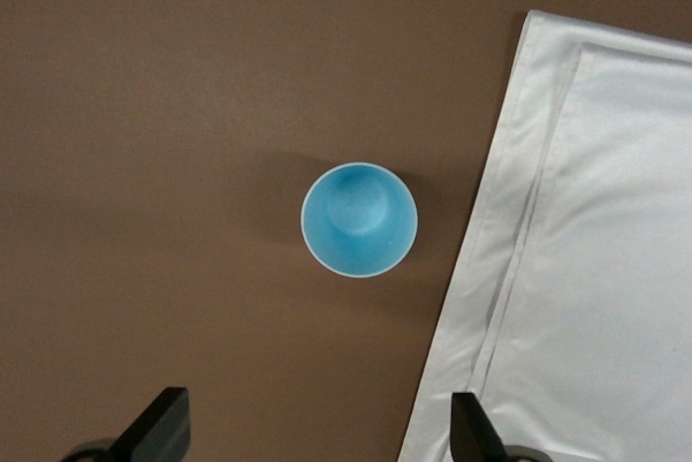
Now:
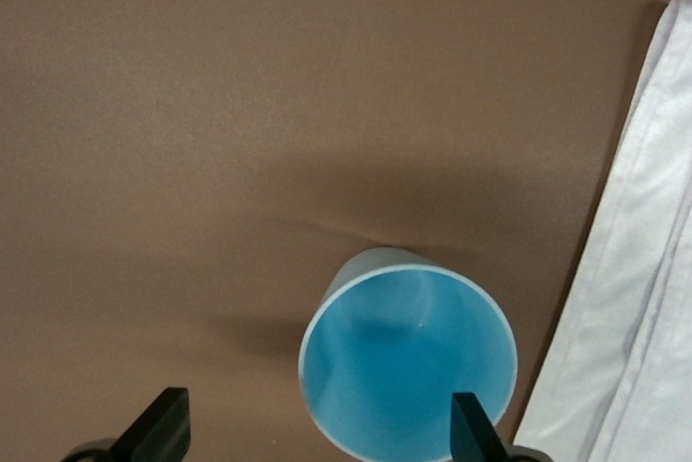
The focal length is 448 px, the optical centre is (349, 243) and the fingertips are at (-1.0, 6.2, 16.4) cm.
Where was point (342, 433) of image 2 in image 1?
[333, 263]
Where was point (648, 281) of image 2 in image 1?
[527, 192]
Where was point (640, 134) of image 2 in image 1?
[515, 96]
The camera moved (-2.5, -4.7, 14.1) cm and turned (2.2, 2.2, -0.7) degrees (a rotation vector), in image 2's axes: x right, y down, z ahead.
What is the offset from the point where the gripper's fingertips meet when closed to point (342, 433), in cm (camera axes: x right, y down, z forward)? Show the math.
Match in image 1: (333, 263)
Lens distortion: small
Without the rotation = (333, 263) rotated by (-2.2, -2.2, 0.7) degrees = (315, 280)
Parallax in y = 280 - 433 = -153 px
Pixels from centre = 280 - 243 = 37 px
Depth = (focal length × move down - pixels from centre × move ahead) / parallax = (448 × (-4.7) - 37 × 14.1) / (-153) = (-2105.6 - 521.7) / (-153) = -2627.3 / (-153) = 17.2 cm
Right of the camera = (x - centre x) × depth / focal length = (342 - 349) × 17.2 / 448 = -0.3 cm
Down from the camera = (y - centre y) × depth / focal length = (433 - 243) × 17.2 / 448 = 7.3 cm
Offset = (right, down, depth) - fingertips = (-0.3, 7.3, 17.2) - (-1.0, 6.2, 16.4) = (0.7, 1.1, 0.8) cm
If I closed now, would that point be between the fingertips? maybe
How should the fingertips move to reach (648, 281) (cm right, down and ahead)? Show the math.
Match in image 1: (527, 192)
Lens distortion: small
Without the rotation = (527, 192) rotated by (-2.2, -2.2, 0.7) degrees = (507, 212)
Parallax in x = 507 - 648 = -141 px
Pixels from centre = 507 - 349 = 158 px
Depth = (focal length × move right - pixels from centre × move ahead) / parallax = (448 × (-2.5) - 158 × 14.1) / (-141) = (-1120 - 2227.8) / (-141) = -3347.8 / (-141) = 23.7 cm
Right of the camera ≈ 16.0 cm
Down from the camera ≈ 2.1 cm
Offset = (right, down, depth) - fingertips = (16.0, 2.1, 23.7) - (-1.0, 6.2, 16.4) = (17.0, -4.1, 7.3) cm
If I closed now, would that point be between the fingertips? no
